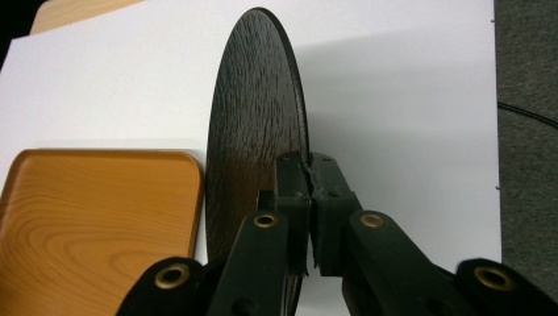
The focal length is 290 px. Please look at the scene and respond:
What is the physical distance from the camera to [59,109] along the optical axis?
1.464 feet

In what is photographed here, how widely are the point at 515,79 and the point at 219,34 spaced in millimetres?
815

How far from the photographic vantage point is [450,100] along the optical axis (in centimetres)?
21.1

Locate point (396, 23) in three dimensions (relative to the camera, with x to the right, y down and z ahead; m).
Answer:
(0.101, -0.115, 0.242)

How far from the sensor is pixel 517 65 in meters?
0.756

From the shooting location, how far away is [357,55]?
25.0 cm

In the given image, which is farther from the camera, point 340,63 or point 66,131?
point 66,131

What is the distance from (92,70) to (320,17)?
359 mm

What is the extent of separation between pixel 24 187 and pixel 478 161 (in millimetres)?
575

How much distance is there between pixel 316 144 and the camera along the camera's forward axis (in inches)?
9.77

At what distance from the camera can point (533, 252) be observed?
65.5cm

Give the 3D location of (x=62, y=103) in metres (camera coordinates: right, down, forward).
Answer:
(-0.340, -0.085, 0.447)

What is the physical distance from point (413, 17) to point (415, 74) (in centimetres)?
5.2

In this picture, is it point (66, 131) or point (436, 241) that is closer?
point (436, 241)

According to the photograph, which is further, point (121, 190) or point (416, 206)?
point (121, 190)

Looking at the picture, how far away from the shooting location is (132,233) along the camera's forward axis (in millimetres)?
310

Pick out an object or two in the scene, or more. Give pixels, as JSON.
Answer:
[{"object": "plate", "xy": [254, 132]}]

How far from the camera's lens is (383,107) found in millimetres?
231
